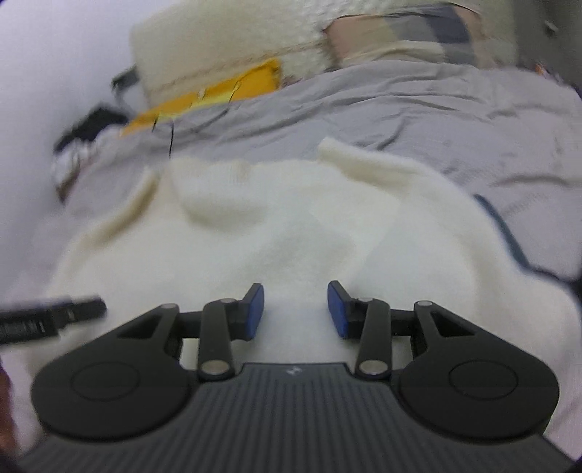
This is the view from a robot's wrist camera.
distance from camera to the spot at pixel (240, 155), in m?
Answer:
About 0.516 m.
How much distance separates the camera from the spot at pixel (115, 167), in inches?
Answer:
I'd say 24.9 in.
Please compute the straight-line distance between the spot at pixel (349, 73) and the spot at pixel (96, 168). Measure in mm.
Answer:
Roughly 795 mm in a straight line.
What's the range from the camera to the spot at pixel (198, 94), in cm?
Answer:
The spot at pixel (198, 94) sits about 89.1 cm away.
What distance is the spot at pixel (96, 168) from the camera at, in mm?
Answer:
That's 644 mm.
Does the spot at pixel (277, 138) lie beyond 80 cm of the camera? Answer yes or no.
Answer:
No
